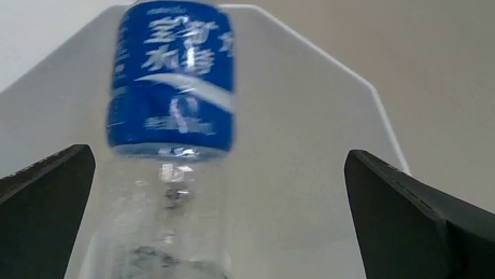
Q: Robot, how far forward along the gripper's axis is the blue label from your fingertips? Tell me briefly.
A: Approx. 1.6 inches.
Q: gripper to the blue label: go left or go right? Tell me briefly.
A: Should be left.
